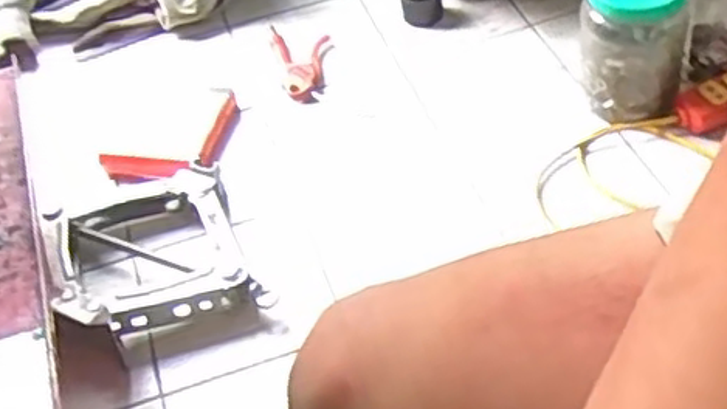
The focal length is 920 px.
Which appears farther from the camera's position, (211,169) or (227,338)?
(211,169)

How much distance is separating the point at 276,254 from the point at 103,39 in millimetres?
471

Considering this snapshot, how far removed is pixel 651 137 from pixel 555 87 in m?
0.19

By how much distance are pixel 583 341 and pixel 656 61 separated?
0.80 m

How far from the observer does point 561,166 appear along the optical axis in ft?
3.52

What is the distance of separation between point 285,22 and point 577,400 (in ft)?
3.43

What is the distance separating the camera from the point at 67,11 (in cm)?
130.5

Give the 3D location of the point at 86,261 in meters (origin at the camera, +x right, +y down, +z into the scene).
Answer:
(-0.303, 0.062, 1.023)

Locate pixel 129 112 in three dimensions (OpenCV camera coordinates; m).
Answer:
(-0.306, -0.121, 1.217)

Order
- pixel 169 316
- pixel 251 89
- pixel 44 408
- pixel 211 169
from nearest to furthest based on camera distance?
1. pixel 44 408
2. pixel 169 316
3. pixel 211 169
4. pixel 251 89

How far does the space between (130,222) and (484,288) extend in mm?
774

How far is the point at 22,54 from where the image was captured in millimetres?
1241

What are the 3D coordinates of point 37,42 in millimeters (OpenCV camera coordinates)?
(-440, -219, 1262)

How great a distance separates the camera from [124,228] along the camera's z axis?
1044 millimetres

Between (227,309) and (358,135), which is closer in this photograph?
(227,309)

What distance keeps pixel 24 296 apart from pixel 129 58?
0.55 meters

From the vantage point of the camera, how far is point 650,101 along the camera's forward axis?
42.20 inches

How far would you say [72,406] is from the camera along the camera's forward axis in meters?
0.90

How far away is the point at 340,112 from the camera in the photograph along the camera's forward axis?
117.0 cm

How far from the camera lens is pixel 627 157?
1061 mm

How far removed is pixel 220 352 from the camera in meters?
0.94

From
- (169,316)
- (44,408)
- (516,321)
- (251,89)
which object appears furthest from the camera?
(251,89)

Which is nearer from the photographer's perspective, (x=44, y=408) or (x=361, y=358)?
(x=361, y=358)
